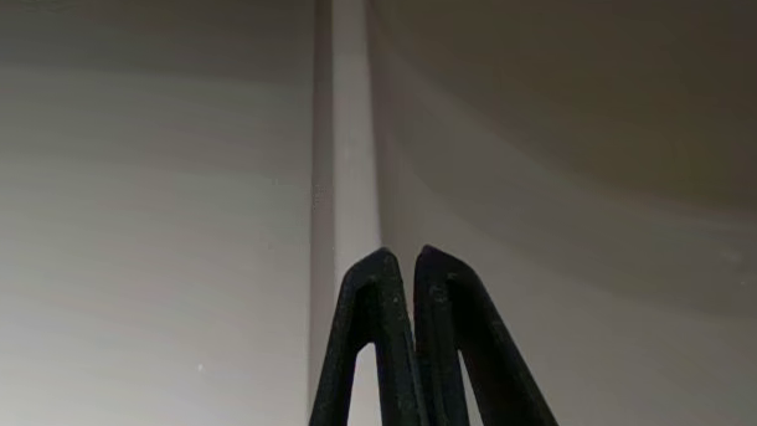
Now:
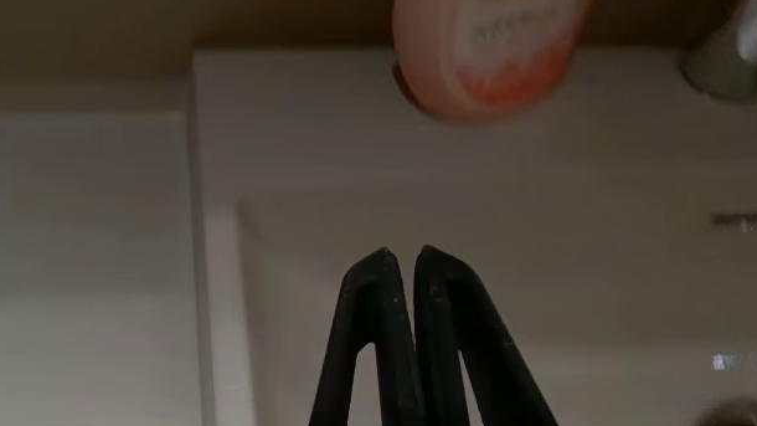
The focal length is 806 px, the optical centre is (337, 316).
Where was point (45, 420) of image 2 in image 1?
[161, 160]
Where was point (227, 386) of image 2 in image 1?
[346, 92]
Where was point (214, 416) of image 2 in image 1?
[330, 116]
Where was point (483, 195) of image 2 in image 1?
[604, 12]
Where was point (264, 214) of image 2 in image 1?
[388, 6]
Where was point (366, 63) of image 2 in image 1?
out of view
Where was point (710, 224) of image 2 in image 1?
out of view
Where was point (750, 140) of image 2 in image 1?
out of view
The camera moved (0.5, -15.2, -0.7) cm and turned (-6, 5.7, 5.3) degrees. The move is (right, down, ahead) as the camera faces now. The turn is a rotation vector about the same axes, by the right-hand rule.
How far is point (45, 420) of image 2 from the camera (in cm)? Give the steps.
Same point in image 1: (161, 160)
Lens distortion: small
Corrected for the turn = (161, 160) rotated by (6, -5.7, -5.3) degrees = (50, 86)
Shift in y = 86 - 420 = -334 px
Pixels from centre = 86 - 316 = -230 px
Depth = (focal length × move down - pixels from centre × move ahead) / shift = (806 × (-15.2) - (-230) × (-0.7)) / (-334) = (-12251.2 - 161) / (-334) = -12412.2 / (-334) = 37.2 cm
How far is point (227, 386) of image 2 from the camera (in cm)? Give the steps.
Same point in image 1: (346, 92)
Lens distortion: small
Corrected for the turn = (346, 92) rotated by (6, -5.7, -5.3) degrees = (239, 1)
Shift in y = 1 - 386 = -385 px
Pixels from centre = 1 - 316 = -315 px
Depth = (focal length × move down - pixels from centre × move ahead) / shift = (806 × (-15.2) - (-315) × (-0.7)) / (-385) = (-12251.2 - 220.5) / (-385) = -12471.7 / (-385) = 32.4 cm
